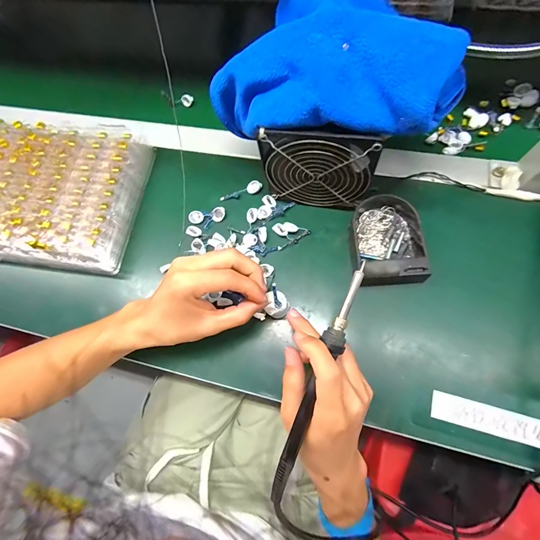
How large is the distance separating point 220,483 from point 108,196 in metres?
0.43

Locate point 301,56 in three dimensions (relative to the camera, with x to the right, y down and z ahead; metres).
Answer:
(0.025, -0.170, 0.231)

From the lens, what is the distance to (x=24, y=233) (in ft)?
1.21

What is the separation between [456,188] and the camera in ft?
1.18

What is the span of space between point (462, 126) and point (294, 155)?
268 millimetres

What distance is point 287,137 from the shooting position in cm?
27.7

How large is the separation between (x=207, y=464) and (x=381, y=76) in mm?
508

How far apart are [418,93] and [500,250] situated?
22.0cm

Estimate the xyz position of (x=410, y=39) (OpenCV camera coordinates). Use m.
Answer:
(0.104, -0.170, 0.214)

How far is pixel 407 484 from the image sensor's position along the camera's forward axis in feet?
1.62

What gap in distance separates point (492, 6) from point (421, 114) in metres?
0.43

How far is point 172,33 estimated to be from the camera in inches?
24.48

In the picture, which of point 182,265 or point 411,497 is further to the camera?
point 411,497

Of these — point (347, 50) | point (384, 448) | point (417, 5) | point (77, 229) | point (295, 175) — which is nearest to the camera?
point (347, 50)

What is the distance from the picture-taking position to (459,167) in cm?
36.8

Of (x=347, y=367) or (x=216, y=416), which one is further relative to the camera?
(x=216, y=416)

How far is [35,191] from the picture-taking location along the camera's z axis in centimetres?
38.7

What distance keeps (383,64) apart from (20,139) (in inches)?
18.91

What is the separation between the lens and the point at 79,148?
1.316 ft

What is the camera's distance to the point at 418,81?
0.718 feet

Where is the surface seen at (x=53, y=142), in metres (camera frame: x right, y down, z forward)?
(-0.305, -0.180, 0.410)

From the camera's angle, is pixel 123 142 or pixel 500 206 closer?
pixel 500 206

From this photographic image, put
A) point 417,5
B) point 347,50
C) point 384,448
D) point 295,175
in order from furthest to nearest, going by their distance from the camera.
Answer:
point 384,448 > point 417,5 > point 295,175 > point 347,50
